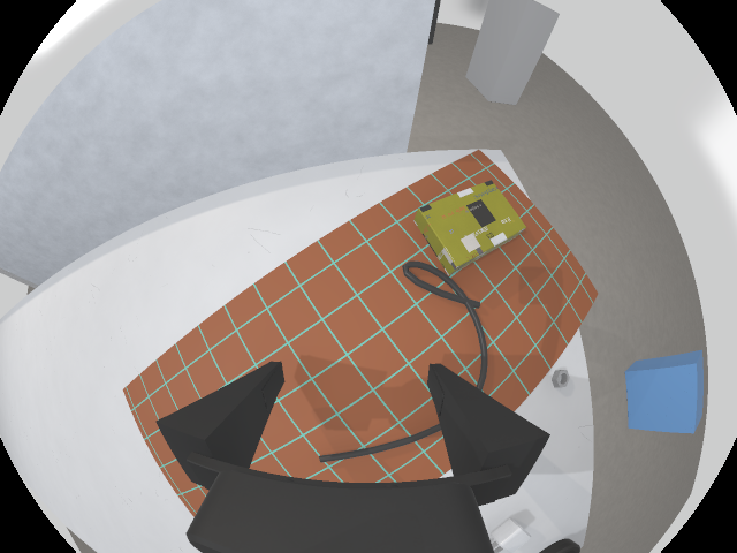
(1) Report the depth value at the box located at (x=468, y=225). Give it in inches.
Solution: Approx. 7.6 inches
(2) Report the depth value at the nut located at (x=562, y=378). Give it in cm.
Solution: Approx. 17.2 centimeters
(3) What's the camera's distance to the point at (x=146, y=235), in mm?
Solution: Approx. 209 millimeters
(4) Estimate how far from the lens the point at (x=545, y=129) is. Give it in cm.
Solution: Approx. 160.9 centimeters
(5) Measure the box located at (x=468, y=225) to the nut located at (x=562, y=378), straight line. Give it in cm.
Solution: Approx. 17.2 centimeters
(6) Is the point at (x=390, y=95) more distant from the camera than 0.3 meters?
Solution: Yes
